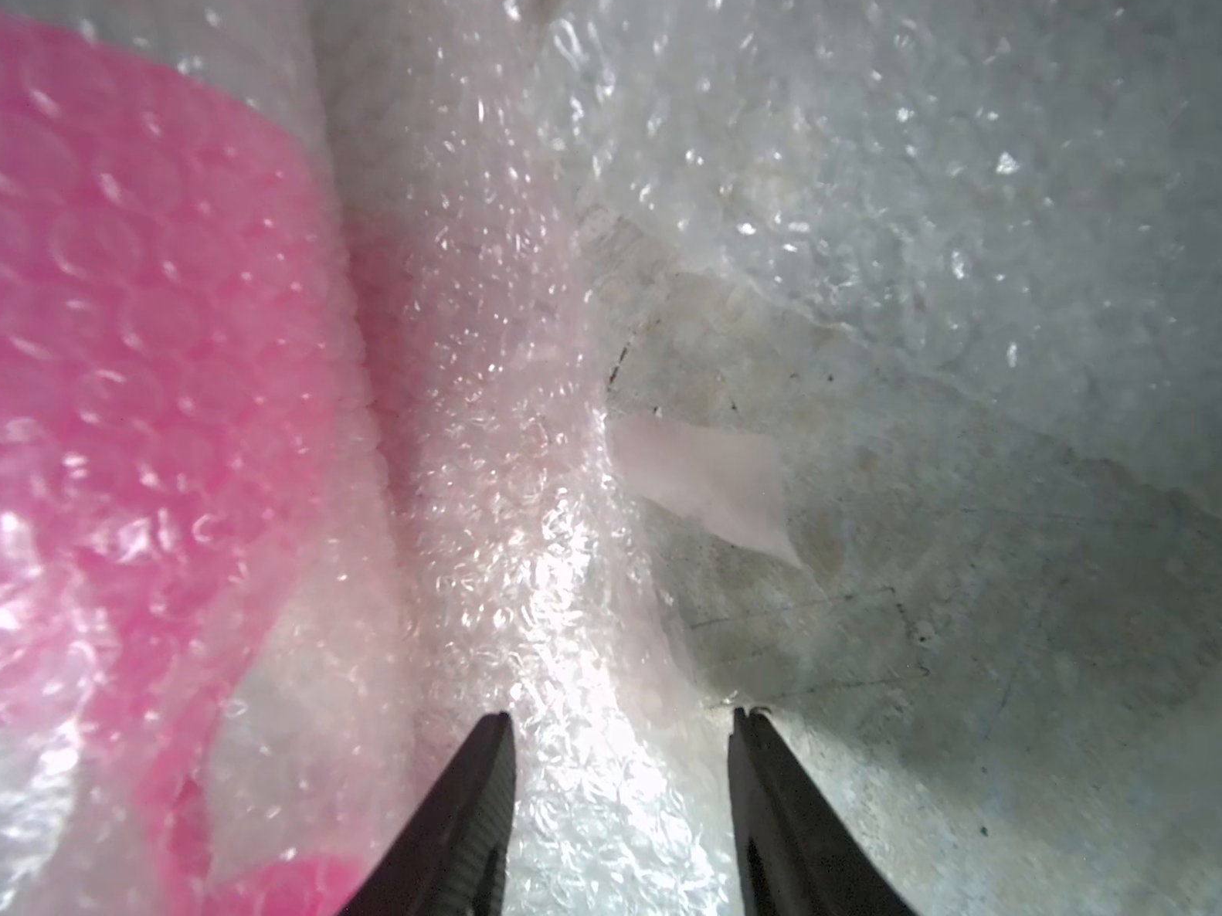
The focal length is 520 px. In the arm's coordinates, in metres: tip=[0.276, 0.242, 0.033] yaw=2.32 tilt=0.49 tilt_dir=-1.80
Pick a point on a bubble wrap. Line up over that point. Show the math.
Bubble wrap: at (1027, 184)
Spot straight below the gripper: (641, 676)
Error right in the picture ≈ 0.069 m
Error up in the picture ≈ 0.094 m
Picture right, in the arm's axes = (cos(yaw), sin(yaw)) = (cos(2.32), sin(2.32)) = (-0.681, 0.732)
Picture up, in the arm's axes = (-sin(yaw), cos(yaw)) = (-0.732, -0.681)
Move = error right * picture right + error up * picture up = 0.069 * (-0.681, 0.732) + 0.094 * (-0.732, -0.681) = (-0.116, -0.014) m
New position = tip + move = (0.276, 0.242) + (-0.116, -0.014) = (0.160, 0.228) m
Distance to move = sqrt((-0.116)^2 + (-0.014)^2) = 0.117 m
Lined up before moving (within 0.02 m)? 0.117 >= 0.02, so no
